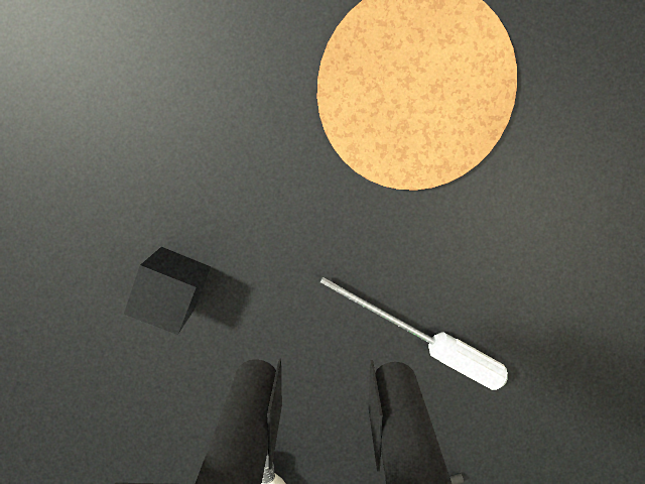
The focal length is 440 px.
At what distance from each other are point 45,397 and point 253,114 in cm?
21.8

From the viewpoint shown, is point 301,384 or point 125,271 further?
point 301,384

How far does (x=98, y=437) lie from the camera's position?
0.933 feet

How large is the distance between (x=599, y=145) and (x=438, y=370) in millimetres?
150

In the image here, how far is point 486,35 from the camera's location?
0.207m

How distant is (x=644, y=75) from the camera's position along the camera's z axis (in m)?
0.214

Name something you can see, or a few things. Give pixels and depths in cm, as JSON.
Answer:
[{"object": "coaster", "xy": [416, 89], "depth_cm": 21.4}, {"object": "screwdriver", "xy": [443, 347], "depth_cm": 24.4}, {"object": "cube", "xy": [166, 289], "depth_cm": 22.1}]

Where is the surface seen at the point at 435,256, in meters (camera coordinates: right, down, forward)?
(0.062, 0.008, 0.244)

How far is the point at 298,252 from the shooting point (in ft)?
0.802

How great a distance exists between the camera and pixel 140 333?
26.1 cm

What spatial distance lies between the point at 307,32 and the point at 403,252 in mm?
122

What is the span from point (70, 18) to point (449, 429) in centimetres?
30.8

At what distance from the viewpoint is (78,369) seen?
0.269 metres

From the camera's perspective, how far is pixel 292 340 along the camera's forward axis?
0.261 meters

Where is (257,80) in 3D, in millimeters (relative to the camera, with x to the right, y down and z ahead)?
(-32, -80, 218)

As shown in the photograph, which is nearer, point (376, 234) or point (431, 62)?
point (431, 62)

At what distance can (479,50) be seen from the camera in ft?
0.685

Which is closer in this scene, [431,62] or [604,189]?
[431,62]
